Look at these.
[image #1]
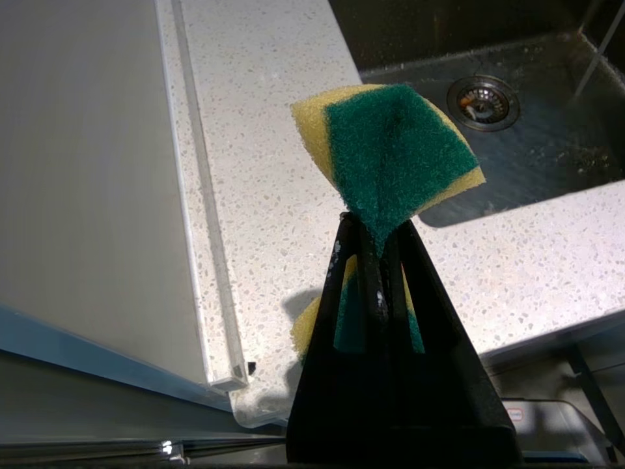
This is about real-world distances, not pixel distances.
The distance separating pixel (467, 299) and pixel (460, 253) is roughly 4cm.
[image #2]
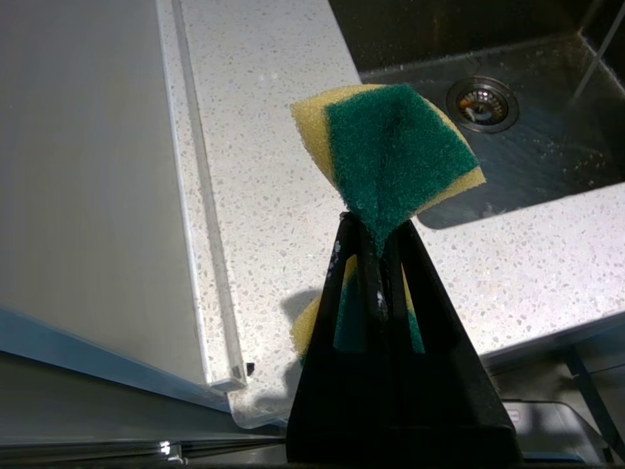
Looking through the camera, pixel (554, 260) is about 31cm away.
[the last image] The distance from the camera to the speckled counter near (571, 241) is 32cm.
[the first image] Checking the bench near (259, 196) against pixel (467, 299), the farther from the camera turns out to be the bench near (259, 196).
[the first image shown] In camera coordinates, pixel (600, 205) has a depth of 33cm.
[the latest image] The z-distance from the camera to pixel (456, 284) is 30cm.
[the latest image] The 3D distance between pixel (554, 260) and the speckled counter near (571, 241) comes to 2cm.
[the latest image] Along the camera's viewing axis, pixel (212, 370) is 27cm out.
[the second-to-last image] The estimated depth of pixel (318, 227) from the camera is 34cm.
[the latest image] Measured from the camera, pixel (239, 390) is 29cm away.
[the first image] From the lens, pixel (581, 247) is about 31cm away.
